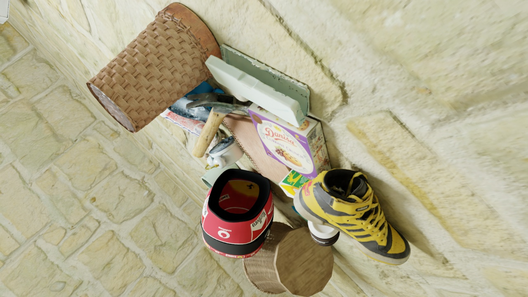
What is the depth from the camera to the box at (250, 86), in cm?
64.1
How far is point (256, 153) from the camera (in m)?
0.888
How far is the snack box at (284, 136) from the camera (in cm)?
71.2
